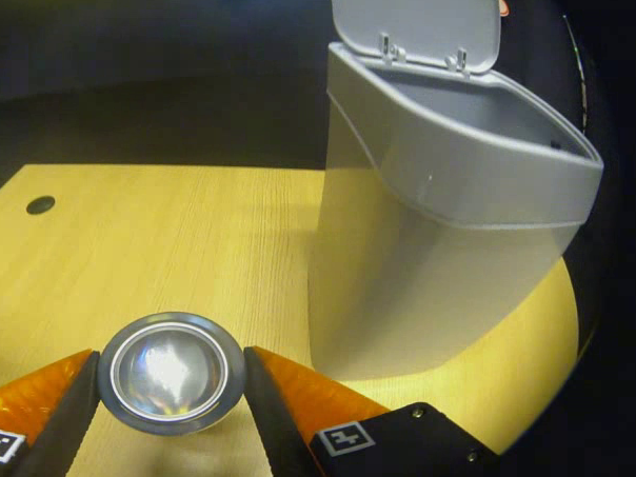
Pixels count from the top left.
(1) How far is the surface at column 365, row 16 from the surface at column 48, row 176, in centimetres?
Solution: About 56 cm
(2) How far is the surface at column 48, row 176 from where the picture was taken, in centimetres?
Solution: About 43 cm
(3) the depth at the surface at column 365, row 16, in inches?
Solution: About 9 in
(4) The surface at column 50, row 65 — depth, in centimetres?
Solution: About 33 cm
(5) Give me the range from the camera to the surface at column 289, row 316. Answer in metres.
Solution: About 0.34 m
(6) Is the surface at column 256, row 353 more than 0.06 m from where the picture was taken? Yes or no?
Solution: Yes
